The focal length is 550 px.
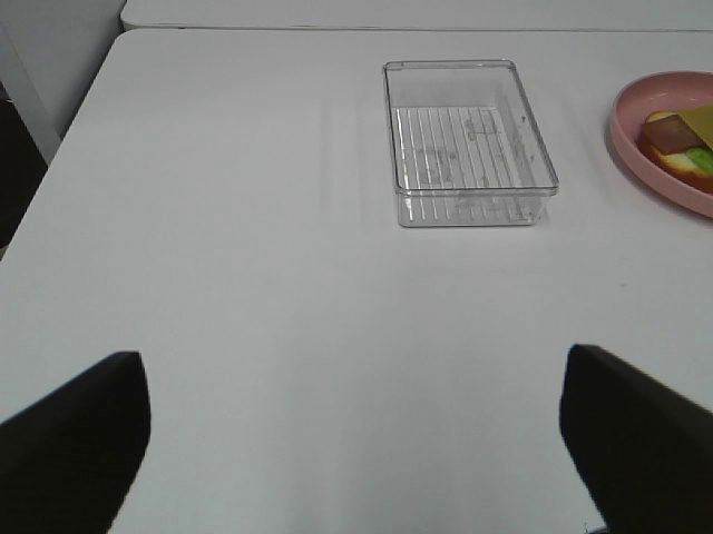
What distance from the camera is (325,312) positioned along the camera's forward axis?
420 mm

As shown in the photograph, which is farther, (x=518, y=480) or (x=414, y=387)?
(x=414, y=387)

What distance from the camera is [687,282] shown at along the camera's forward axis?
444 mm

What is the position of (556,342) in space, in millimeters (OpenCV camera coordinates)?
(148, 73, 406)

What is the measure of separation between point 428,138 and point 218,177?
0.692 ft

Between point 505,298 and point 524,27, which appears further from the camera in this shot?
point 524,27

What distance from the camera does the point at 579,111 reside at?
1.928 ft

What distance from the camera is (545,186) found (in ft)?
1.52

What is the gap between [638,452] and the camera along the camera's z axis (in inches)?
3.68

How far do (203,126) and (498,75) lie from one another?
30.6cm

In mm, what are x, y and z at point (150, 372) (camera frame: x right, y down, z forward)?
(-142, 91, 386)

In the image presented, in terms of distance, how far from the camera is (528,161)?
50.1cm

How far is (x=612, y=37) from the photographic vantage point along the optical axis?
26.99 inches

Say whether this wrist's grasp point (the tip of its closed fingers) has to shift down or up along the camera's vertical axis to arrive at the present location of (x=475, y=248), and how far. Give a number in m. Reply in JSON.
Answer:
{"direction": "up", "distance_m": 0.027}

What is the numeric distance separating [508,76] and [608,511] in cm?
50.8

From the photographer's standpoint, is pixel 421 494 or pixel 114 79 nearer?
pixel 421 494

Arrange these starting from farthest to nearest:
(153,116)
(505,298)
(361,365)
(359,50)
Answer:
(359,50), (153,116), (505,298), (361,365)

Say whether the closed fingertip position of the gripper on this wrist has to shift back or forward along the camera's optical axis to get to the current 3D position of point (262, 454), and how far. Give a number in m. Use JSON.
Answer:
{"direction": "forward", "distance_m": 0.229}

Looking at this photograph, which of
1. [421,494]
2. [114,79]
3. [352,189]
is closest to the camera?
[421,494]

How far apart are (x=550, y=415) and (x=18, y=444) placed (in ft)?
1.15

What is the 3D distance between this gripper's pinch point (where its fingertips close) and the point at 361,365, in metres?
0.28

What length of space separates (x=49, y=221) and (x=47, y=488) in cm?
45.3

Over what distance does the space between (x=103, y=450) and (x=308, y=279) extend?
1.115 ft

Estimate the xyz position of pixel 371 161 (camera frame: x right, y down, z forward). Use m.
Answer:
(0.017, -0.078, 0.532)

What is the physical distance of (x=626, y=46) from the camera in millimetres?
672

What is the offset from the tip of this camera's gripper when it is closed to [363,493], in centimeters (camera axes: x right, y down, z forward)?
(0.6, 12.0, 21.4)

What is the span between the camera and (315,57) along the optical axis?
651 millimetres
